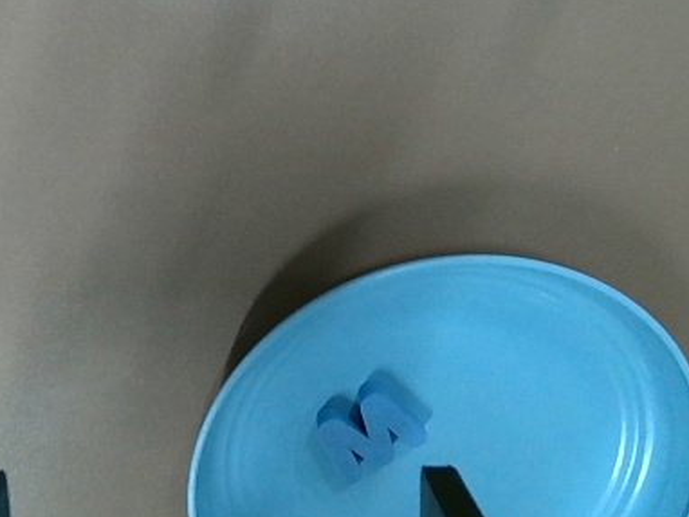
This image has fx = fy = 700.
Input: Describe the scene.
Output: A light blue plate sits on a plain grey-brown surface, partly cut off by the edge of the photo. A blue letter-shaped piece, looking like an M or W, rests on the plate. Dark gripper tips show at the bottom and lower left edges.
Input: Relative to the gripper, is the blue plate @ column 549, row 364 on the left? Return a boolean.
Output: false
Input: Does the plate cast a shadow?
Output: Yes, on the surface around its rim
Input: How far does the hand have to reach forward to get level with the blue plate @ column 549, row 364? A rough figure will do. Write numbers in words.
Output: ten centimetres
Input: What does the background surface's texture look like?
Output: Plain and matte, with soft wrinkles
